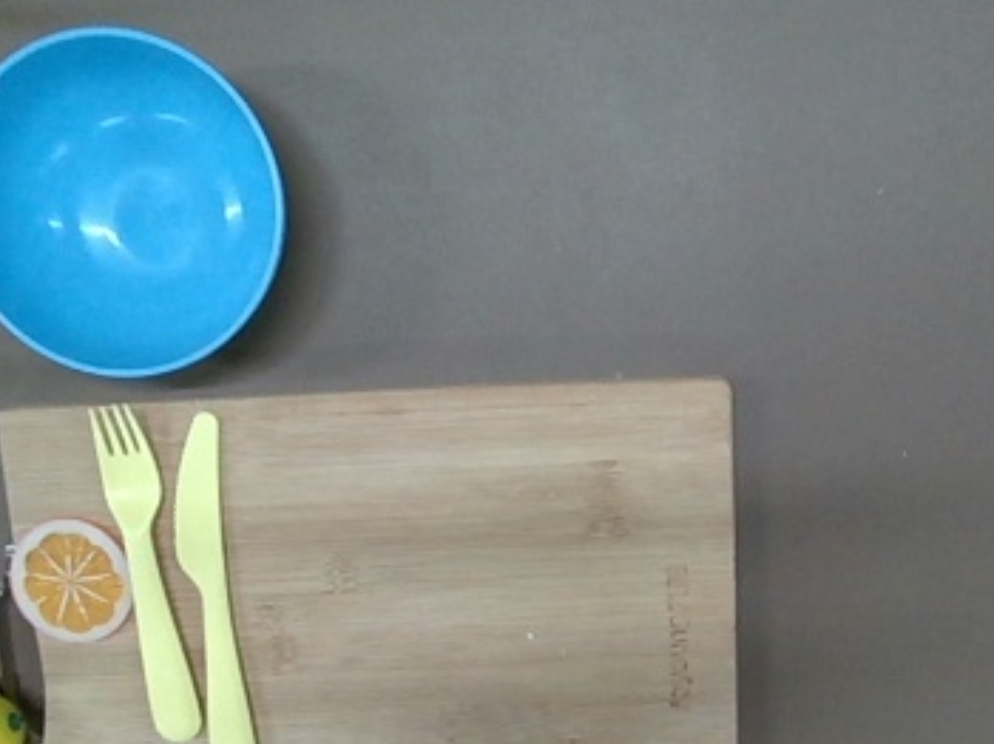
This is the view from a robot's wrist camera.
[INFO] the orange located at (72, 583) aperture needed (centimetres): 5.4
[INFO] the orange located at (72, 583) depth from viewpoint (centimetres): 49.9
